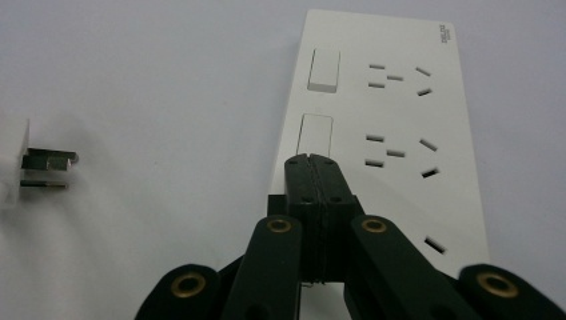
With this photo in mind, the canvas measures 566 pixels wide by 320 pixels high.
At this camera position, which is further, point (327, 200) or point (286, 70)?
point (286, 70)

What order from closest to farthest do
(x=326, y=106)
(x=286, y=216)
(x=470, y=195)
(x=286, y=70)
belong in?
(x=286, y=216)
(x=470, y=195)
(x=326, y=106)
(x=286, y=70)

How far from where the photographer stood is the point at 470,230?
0.359ft

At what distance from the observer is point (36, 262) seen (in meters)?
0.129

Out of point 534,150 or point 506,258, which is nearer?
point 506,258

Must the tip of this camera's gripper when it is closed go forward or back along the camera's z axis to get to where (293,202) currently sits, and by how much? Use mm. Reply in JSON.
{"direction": "back", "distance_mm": 35}

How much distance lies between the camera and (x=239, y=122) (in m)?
0.163

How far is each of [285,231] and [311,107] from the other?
80mm

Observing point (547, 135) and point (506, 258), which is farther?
point (547, 135)

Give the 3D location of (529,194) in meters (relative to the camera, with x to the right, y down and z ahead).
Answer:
(0.121, 0.017, 0.141)

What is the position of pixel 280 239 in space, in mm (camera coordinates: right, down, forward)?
(0, 18, 67)

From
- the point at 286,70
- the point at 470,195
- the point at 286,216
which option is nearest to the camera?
the point at 286,216

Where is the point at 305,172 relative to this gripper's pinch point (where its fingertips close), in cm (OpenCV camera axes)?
(-0.2, -0.3, -2.2)

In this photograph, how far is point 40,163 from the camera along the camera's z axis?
13.2 cm

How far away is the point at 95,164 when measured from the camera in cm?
15.2

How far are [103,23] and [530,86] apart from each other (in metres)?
0.283

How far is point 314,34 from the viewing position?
6.34 inches

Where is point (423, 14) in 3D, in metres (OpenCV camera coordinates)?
(0.100, -0.103, 0.204)

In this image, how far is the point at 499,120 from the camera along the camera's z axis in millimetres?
162

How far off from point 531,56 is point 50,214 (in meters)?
0.290

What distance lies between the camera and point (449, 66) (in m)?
0.148

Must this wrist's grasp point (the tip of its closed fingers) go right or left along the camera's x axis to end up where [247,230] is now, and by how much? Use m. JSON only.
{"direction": "left", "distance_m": 0.025}

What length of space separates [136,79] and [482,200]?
0.670 ft

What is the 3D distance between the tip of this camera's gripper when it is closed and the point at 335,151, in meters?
0.022

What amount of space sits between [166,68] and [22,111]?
0.086m

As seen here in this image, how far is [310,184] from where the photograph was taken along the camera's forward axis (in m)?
0.084

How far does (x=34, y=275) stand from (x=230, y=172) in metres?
0.096
